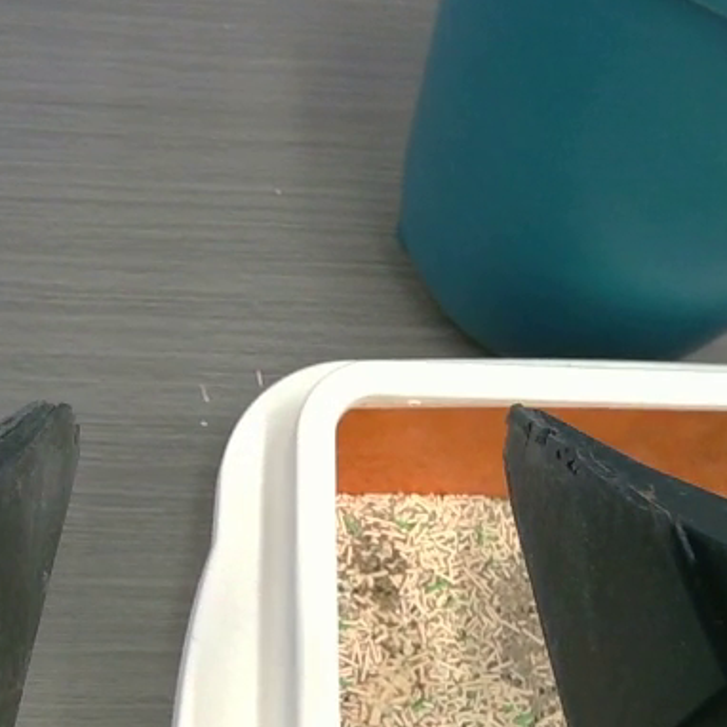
[request] What's the spacing between the jaw tips and the litter box at column 238, row 722? (in centimeters)
[reply] 12.8 cm
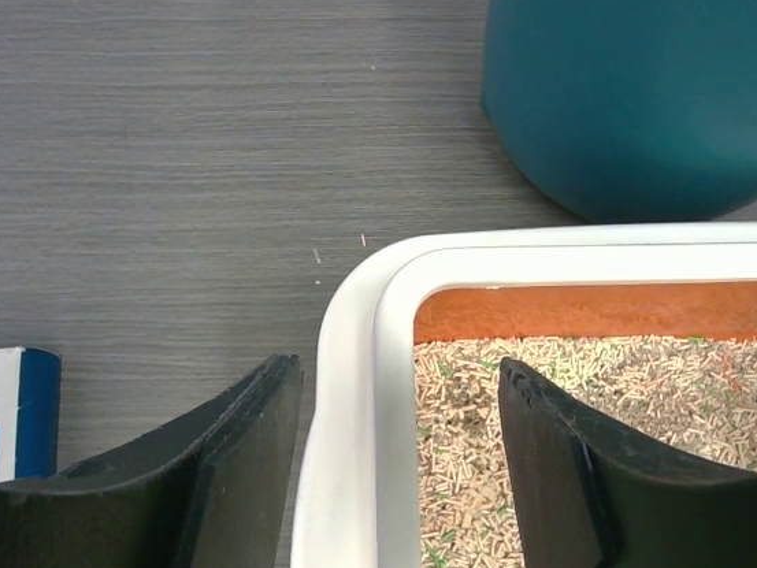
[request] What's the spacing between the jaw tips and the litter box at column 717, row 281? (in centimeters)
[reply] 11.8 cm
